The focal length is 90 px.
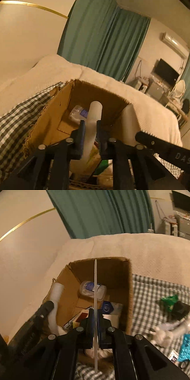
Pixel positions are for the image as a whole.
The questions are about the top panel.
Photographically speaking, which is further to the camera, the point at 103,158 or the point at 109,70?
the point at 109,70

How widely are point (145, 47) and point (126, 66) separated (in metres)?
0.73

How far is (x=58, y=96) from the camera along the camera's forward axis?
0.19m

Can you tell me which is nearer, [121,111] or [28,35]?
[121,111]

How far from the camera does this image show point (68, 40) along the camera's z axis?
0.89 m

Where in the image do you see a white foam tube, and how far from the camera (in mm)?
(94, 115), 130 mm

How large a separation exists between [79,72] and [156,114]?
1.918ft

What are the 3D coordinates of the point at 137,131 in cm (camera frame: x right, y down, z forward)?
(11.1, 9.3, 20.3)

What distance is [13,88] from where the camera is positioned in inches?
11.70

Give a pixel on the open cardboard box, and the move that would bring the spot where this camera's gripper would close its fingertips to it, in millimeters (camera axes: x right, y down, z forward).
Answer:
(53, 117), offset (-91, 10, 63)

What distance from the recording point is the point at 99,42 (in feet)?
6.26

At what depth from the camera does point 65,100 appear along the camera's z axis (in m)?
0.27

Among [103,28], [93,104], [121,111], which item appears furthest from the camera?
[103,28]

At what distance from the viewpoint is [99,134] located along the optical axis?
88 mm

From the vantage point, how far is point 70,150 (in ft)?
0.21

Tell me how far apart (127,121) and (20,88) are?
18.45 inches

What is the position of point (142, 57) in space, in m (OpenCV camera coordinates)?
(1.165, -0.923, 1.857)

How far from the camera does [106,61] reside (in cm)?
224.0

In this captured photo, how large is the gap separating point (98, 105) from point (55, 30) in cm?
85.1
